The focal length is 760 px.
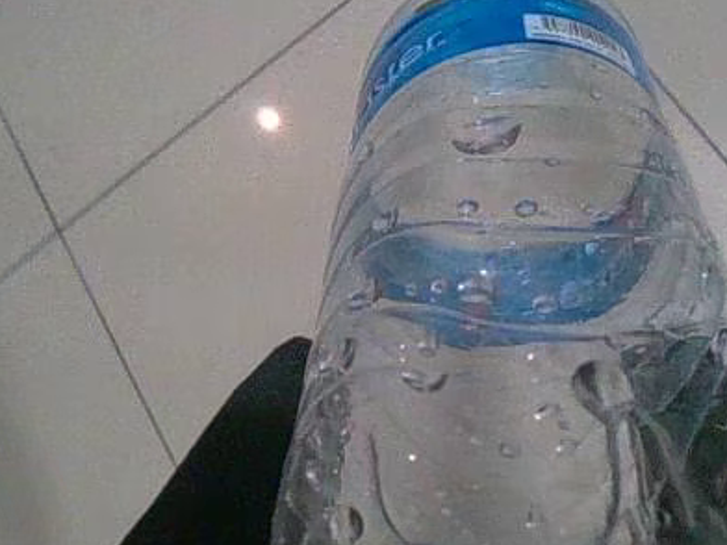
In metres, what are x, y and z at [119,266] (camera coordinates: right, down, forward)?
(-0.246, -0.006, 0.782)

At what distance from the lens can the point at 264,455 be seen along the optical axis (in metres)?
0.074

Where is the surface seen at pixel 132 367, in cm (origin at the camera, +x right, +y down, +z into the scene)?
(-22.6, 9.5, 75.5)

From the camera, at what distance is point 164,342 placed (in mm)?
746

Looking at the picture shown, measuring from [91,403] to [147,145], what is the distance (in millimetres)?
268

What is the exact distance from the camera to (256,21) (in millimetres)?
782

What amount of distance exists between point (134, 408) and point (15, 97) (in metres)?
0.386

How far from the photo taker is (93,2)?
0.863 metres

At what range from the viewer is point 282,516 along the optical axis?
68 millimetres

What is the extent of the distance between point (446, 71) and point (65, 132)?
795 millimetres

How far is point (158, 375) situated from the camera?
0.743 metres

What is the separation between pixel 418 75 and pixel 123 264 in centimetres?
69.7

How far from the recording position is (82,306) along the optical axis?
791 mm

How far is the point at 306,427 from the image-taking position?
2.95 inches
